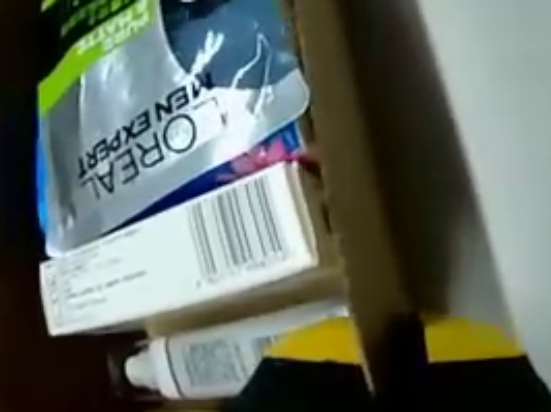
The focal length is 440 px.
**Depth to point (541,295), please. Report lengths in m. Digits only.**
0.143

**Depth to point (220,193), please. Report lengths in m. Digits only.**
0.125

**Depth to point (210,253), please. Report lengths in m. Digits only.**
0.124

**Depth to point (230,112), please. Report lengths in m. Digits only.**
0.125

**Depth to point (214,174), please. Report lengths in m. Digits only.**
0.132

